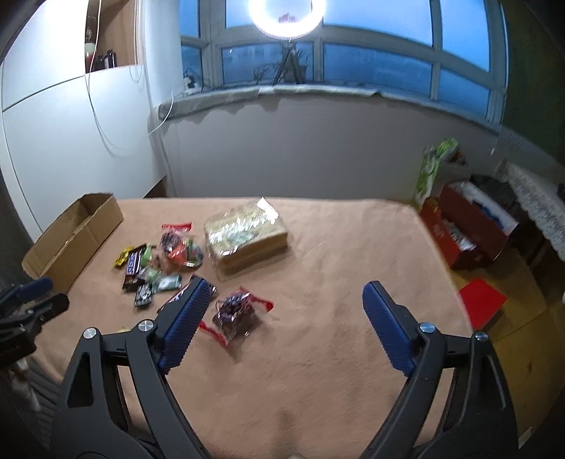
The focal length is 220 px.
camera range to pixel x=371, y=78:
45.8 inches
pixel x=176, y=214 camera range:
15.4 inches
deeper of pixel x=246, y=56 and pixel x=273, y=329:
Pixel x=246, y=56
camera range to pixel x=463, y=277:
19.8 inches
